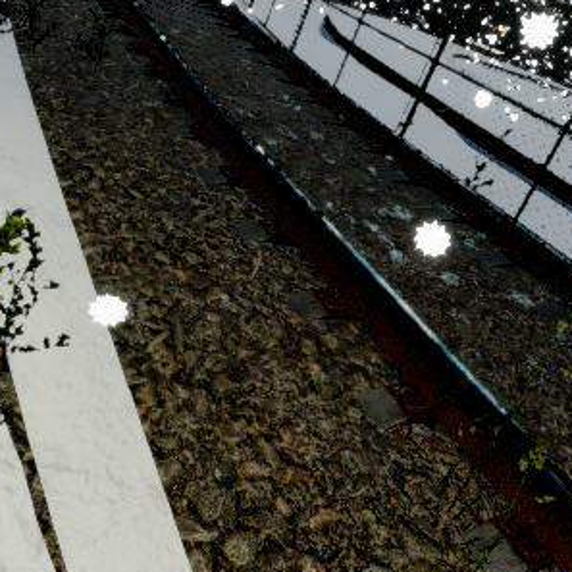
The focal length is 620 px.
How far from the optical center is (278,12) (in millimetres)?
16537

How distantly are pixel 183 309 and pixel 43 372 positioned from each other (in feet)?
2.14

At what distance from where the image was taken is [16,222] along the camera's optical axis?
45.1 inches

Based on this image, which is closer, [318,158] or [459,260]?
[459,260]

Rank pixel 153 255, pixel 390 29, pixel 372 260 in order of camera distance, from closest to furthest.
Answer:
pixel 153 255, pixel 372 260, pixel 390 29

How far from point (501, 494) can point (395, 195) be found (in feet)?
10.2

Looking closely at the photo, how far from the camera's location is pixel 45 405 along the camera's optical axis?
6.85ft

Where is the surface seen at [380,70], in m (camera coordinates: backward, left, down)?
(-12.84, -2.09, -4.75)

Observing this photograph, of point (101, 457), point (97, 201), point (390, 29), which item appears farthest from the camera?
point (390, 29)

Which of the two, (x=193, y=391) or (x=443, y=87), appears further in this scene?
(x=443, y=87)

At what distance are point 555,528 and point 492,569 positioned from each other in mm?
299

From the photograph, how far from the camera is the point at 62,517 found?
5.92 ft

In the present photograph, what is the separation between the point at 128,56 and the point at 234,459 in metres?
4.51

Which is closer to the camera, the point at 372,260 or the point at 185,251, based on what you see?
the point at 185,251

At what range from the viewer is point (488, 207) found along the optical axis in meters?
4.88

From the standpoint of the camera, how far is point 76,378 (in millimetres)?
2226

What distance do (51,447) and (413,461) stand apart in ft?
3.93

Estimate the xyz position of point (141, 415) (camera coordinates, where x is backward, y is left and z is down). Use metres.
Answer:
(-2.19, 0.48, 0.41)

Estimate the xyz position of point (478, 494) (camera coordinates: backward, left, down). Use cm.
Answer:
(-225, -68, 71)

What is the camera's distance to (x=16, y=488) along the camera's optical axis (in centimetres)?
176

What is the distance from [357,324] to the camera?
9.64 ft

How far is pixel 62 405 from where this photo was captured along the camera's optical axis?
6.92ft

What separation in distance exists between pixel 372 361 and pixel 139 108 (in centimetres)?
282
